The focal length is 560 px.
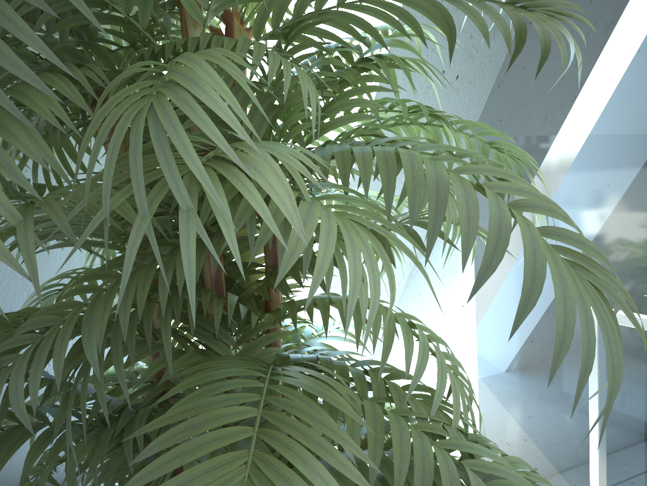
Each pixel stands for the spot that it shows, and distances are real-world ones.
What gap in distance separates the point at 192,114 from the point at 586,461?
1.76 m

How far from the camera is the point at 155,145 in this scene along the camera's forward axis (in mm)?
323

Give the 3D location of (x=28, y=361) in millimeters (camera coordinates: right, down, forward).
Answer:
(-292, 117, 555)

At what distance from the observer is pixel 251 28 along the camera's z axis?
0.82 meters

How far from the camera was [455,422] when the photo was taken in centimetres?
57

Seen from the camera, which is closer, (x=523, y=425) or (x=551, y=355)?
(x=551, y=355)

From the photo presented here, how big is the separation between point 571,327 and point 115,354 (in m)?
0.43

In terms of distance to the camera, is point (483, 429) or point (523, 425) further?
point (483, 429)

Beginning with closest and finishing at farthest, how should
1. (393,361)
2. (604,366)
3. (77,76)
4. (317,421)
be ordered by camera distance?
(317,421) < (77,76) < (604,366) < (393,361)

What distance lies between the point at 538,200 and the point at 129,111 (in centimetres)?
30

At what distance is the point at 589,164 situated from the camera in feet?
5.16

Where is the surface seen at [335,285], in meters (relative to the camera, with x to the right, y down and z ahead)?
(0.05, 0.17, 2.26)

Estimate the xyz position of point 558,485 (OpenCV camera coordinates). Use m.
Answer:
(0.75, 0.77, 1.78)

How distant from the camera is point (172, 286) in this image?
2.45ft

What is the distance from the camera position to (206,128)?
0.32 meters

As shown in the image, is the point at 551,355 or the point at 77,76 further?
the point at 551,355

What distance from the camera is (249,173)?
0.35 meters

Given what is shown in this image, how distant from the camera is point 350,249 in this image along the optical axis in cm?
40

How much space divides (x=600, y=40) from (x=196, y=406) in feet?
4.98

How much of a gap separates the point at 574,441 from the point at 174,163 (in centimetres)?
175

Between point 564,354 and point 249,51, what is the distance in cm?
42

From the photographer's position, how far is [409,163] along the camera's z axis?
45 centimetres

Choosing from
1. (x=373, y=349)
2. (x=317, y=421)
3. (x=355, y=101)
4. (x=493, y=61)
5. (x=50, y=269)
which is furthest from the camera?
(x=493, y=61)
